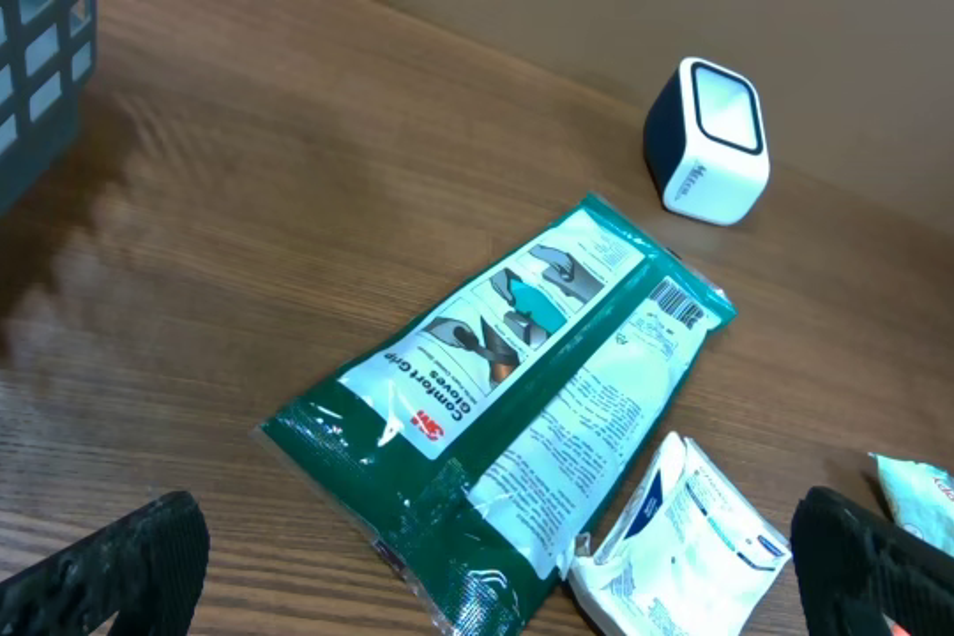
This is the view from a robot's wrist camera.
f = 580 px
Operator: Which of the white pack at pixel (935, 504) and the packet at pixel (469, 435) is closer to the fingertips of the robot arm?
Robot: the packet
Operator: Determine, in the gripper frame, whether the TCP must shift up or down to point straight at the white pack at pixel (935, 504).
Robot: down
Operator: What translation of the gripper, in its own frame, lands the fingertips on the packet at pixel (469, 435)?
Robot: 1.5 cm left, 9.7 cm down, 14.9 cm forward
